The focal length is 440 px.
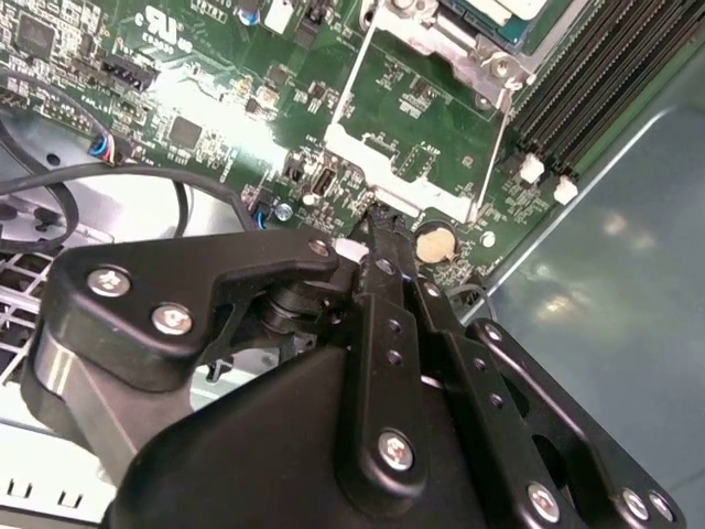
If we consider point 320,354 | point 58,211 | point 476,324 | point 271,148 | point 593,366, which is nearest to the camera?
point 320,354

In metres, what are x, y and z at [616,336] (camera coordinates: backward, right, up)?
(-0.159, 0.097, -0.027)

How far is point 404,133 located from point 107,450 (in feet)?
0.520

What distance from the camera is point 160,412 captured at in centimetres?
6.5

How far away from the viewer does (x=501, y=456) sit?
0.231 ft

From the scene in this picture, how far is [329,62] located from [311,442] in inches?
5.74

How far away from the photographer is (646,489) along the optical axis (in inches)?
3.33

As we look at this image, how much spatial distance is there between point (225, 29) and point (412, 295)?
119mm

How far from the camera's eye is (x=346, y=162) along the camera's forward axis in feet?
0.628

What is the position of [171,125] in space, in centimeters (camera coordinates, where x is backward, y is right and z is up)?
(-17.8, -7.3, 5.6)

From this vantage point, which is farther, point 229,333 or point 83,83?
point 83,83

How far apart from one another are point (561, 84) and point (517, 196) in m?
0.052

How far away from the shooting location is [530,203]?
8.20 inches

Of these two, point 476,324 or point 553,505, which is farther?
point 476,324

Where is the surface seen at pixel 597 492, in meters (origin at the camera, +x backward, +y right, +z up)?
(-0.083, 0.047, -0.044)

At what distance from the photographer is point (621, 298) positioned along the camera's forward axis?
0.162 meters

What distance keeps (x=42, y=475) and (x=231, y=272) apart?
0.504 feet

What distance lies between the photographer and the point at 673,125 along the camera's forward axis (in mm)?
172

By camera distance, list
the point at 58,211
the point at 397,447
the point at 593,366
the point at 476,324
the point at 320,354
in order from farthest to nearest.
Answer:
the point at 58,211 → the point at 593,366 → the point at 476,324 → the point at 320,354 → the point at 397,447

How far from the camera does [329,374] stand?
0.263ft

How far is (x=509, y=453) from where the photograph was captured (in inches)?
2.83

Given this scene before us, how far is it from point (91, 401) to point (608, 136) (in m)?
0.211

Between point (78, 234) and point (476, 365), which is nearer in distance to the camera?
point (476, 365)
